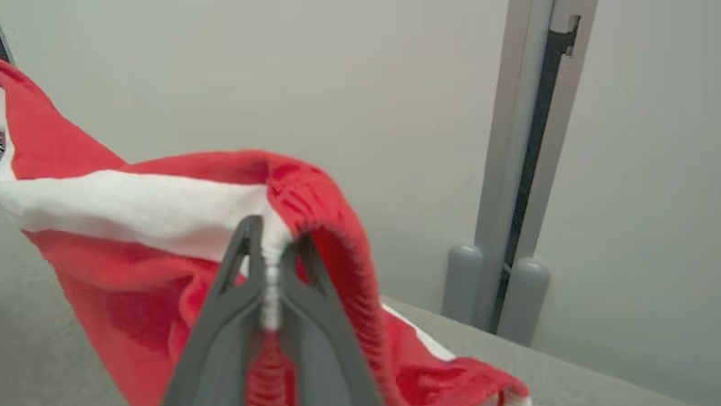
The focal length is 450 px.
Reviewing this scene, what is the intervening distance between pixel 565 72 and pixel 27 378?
0.48m

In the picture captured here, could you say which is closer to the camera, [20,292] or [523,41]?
[20,292]

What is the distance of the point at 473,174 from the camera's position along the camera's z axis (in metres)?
0.51

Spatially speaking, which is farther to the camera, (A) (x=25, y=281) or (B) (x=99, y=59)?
(B) (x=99, y=59)

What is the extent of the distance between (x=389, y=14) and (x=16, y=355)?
0.44m

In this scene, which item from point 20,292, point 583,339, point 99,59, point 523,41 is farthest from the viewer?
point 99,59

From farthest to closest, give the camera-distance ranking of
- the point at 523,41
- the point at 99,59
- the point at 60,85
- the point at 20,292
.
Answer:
the point at 60,85 > the point at 99,59 > the point at 523,41 > the point at 20,292

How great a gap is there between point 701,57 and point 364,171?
0.32 metres

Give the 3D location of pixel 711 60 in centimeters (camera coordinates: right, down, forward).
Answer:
(27.2, -11.2, 38.9)

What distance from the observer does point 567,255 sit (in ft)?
1.69

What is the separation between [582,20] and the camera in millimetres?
409

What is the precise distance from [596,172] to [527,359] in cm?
24.9

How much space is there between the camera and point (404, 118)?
0.51m

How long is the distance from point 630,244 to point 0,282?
56.7cm

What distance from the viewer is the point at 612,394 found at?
265mm

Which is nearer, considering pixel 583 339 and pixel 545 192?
pixel 545 192

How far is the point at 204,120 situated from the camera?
63.3 centimetres

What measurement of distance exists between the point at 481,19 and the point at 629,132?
166mm

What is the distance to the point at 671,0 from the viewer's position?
0.38m

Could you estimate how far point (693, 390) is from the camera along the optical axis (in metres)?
0.52

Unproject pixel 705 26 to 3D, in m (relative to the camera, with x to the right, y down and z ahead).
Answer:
(0.262, -0.135, 0.380)

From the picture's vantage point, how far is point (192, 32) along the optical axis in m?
0.57

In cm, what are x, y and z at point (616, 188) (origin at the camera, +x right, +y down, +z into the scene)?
(23.8, -1.3, 46.4)
